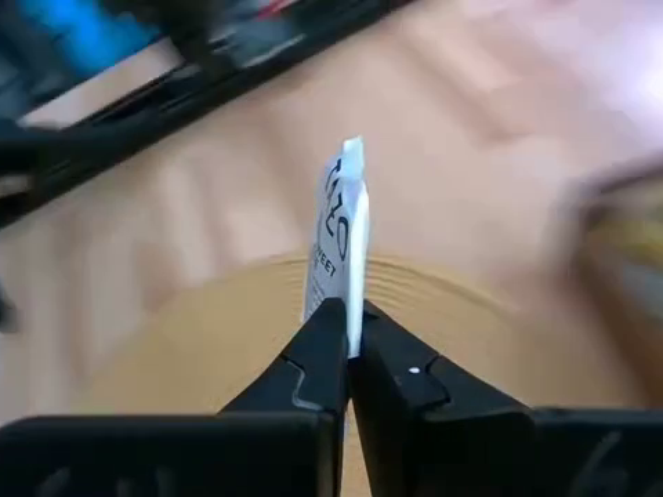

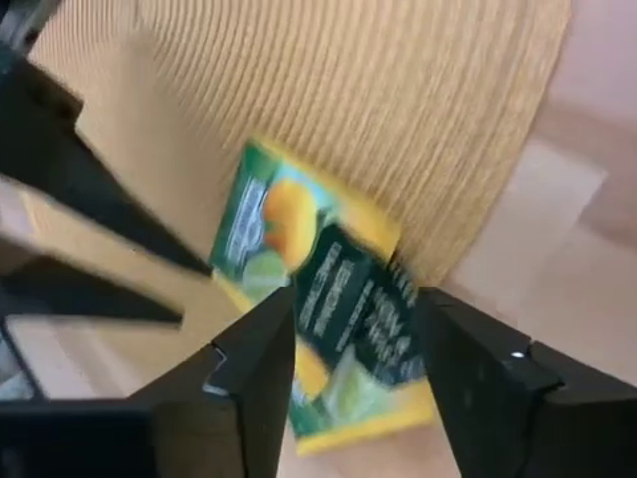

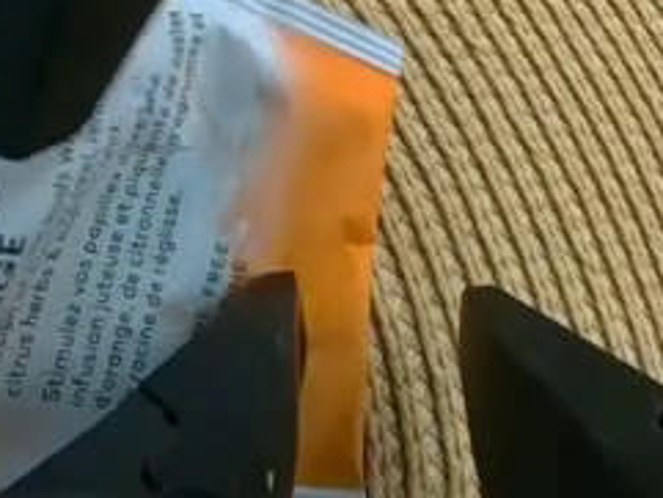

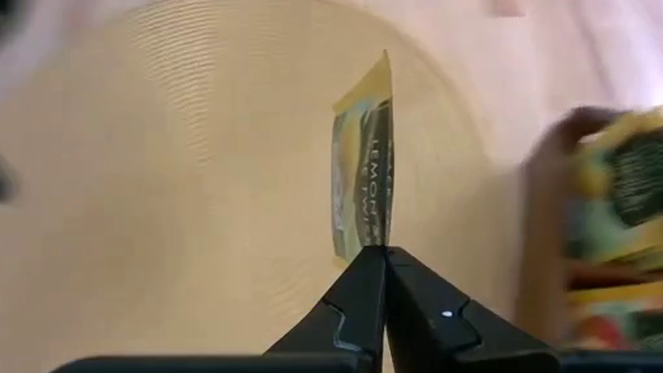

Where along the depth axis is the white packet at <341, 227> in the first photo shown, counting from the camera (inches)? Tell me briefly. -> 4.3 in.
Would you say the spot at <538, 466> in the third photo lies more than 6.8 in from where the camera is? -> Nope
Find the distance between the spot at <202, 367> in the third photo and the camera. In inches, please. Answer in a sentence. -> It's roughly 3.2 in from the lens.
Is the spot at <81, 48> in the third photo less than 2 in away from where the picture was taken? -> Nope
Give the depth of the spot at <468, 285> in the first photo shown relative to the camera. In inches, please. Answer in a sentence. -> It's about 10.6 in away.
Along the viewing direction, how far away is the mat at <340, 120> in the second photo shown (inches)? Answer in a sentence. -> It's about 5.6 in away.
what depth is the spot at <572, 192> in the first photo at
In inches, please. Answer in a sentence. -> It's roughly 11.1 in from the lens.
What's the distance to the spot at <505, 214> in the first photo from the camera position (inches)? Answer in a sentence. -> I'd estimate 11.3 in.
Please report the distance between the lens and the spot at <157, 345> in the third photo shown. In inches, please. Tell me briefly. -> Roughly 3.6 in.
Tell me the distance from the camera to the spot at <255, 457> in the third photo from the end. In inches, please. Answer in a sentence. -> That's 2.6 in.
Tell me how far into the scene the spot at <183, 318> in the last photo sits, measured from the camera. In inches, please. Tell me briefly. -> Depth: 9.6 in.
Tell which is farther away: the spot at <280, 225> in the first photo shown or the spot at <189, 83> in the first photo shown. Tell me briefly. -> Probably the spot at <189, 83> in the first photo shown.
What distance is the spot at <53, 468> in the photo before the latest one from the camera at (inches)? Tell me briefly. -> Approximately 2.5 in.
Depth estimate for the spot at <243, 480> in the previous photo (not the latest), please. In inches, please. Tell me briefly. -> About 2.9 in.
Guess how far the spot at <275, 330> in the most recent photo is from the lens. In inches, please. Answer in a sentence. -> It's about 9.4 in away.
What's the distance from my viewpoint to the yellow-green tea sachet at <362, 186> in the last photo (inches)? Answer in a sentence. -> Its depth is about 4.8 in.
